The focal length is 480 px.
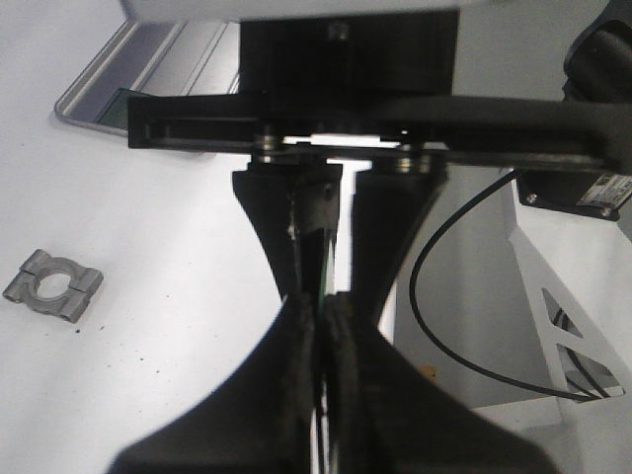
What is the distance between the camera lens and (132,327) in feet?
1.10

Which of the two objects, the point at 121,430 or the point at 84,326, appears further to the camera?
the point at 84,326

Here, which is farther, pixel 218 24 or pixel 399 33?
pixel 218 24

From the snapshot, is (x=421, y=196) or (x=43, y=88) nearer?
(x=421, y=196)

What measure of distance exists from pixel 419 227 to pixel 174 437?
0.310ft

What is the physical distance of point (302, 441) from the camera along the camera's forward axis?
0.232ft

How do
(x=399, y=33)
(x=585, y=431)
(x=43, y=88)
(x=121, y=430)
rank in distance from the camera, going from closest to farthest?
1. (x=399, y=33)
2. (x=121, y=430)
3. (x=43, y=88)
4. (x=585, y=431)

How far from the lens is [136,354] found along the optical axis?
1.065 ft

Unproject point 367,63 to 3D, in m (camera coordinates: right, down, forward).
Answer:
(0.013, -0.039, 0.125)

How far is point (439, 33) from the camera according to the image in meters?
0.13

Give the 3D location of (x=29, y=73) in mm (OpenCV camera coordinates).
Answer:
(-282, -139, 479)

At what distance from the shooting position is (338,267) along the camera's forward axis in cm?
38.7

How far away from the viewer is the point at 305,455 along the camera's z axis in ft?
0.24

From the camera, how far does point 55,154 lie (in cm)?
42.1

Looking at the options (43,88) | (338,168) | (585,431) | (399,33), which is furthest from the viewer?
(585,431)

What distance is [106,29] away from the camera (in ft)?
1.77

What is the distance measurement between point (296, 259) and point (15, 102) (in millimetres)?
422

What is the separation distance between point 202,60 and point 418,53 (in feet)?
1.46

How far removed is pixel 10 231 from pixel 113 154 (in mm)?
104

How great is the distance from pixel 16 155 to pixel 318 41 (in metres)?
0.38

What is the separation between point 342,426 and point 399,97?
0.274 feet

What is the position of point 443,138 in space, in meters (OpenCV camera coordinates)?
(0.037, -0.022, 0.140)

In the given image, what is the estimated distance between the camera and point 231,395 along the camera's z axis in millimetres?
75
